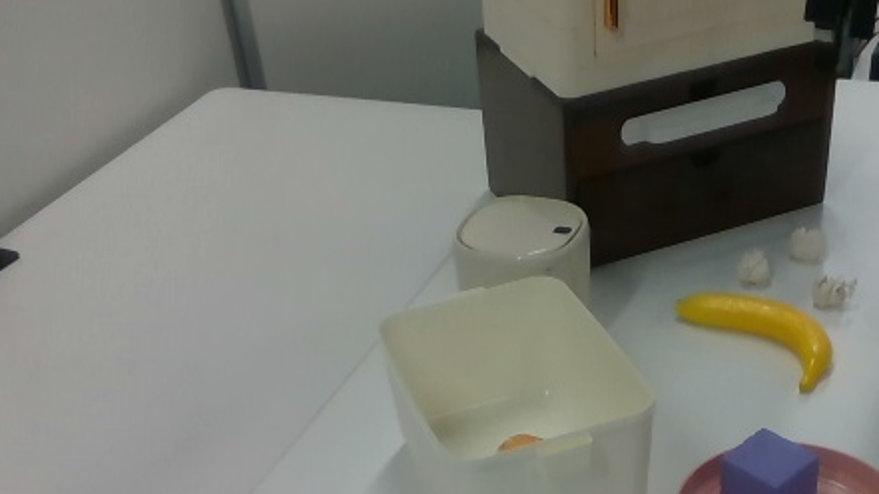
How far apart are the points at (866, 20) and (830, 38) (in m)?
0.101
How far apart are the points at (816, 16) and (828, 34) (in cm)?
2.6
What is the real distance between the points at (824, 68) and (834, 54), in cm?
1.5
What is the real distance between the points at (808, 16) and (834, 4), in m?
0.024
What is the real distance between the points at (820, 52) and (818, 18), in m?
0.038
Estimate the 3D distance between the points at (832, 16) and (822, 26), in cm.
2.3
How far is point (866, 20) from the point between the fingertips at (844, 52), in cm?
4.7
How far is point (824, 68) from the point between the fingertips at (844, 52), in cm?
4.9
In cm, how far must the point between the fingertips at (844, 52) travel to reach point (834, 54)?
5.2
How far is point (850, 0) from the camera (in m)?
1.007
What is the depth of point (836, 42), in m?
1.023
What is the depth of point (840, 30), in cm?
101.6
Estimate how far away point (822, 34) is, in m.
1.019
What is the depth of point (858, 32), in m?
1.104
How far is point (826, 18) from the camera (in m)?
0.993
